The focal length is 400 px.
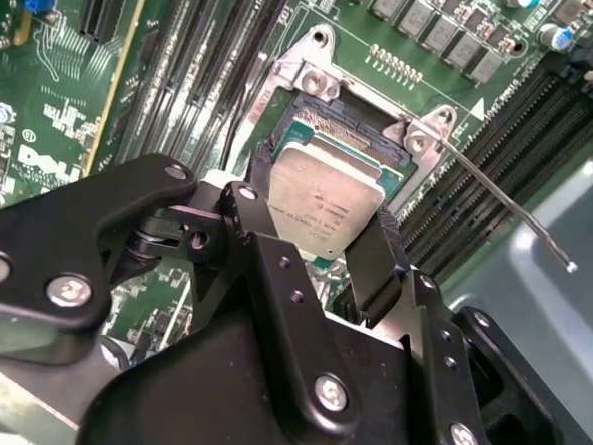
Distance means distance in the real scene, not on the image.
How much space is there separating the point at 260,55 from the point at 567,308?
0.479ft

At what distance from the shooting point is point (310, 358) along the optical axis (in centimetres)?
6.7

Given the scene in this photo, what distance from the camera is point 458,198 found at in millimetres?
167

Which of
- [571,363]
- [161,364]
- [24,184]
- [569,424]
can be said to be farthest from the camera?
[24,184]

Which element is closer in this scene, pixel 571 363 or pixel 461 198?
pixel 571 363

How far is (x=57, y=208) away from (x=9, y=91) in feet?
0.342

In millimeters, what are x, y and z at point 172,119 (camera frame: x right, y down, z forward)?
(-47, -39, 150)

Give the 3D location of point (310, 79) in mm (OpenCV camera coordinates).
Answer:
(5, -50, 139)

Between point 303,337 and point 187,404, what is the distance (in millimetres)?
23

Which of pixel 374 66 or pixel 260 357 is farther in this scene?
pixel 374 66

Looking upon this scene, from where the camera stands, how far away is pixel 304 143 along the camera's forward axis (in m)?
0.142

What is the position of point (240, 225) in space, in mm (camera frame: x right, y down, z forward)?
(-14, 1, 99)

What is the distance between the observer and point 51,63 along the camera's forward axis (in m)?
0.140

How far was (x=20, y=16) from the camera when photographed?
12.1 centimetres

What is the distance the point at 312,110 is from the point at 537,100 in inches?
3.30

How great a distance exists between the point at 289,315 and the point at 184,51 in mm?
106

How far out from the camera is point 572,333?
0.143 metres

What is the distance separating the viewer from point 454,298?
198mm

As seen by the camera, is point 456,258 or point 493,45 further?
point 456,258

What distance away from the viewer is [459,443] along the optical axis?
0.068 m

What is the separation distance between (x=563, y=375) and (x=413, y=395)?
0.298 feet

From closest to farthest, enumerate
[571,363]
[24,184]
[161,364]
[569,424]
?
[161,364] → [569,424] → [571,363] → [24,184]

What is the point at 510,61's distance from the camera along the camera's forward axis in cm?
14.1
